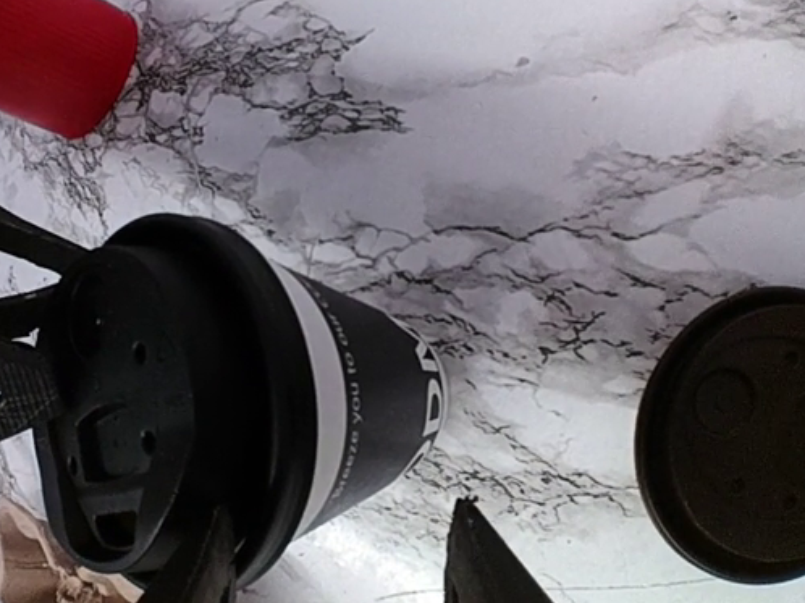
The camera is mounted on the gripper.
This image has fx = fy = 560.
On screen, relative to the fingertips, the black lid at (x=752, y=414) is higher.
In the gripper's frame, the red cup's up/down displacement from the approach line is 3.3 inches up.
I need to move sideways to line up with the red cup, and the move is 7.7 inches left.
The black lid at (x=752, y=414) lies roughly 4.5 inches from the fingertips.
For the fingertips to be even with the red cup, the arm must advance 9.6 inches.
